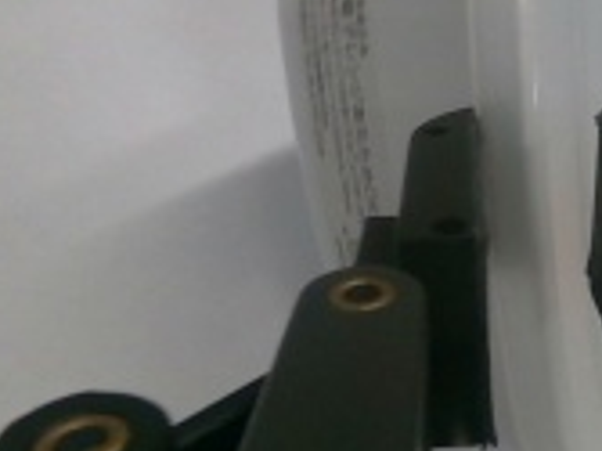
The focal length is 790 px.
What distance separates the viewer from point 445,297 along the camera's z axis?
81 mm

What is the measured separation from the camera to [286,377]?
66 mm

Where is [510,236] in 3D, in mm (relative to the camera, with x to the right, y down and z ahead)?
(30, 2, 110)

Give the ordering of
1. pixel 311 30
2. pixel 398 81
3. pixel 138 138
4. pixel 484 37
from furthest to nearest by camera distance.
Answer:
pixel 138 138
pixel 311 30
pixel 398 81
pixel 484 37

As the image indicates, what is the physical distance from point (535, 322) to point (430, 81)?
0.045 metres

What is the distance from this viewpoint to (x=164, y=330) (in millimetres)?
163

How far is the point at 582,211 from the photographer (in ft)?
0.361

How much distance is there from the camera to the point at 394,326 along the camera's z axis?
7.1 centimetres

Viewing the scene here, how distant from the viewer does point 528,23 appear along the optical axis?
10.0 cm

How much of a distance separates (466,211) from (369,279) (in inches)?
0.59

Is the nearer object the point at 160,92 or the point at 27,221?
the point at 27,221

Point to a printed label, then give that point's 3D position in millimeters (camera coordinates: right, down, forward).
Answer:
[344, 106], at (9, -24, 158)

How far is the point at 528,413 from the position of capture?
0.388ft

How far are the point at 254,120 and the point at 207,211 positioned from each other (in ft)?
0.093

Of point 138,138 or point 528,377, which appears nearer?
point 528,377

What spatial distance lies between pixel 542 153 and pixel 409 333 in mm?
46

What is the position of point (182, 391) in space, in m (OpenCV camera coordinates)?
(-0.021, 0.031, 0.158)

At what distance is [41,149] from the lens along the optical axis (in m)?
0.172
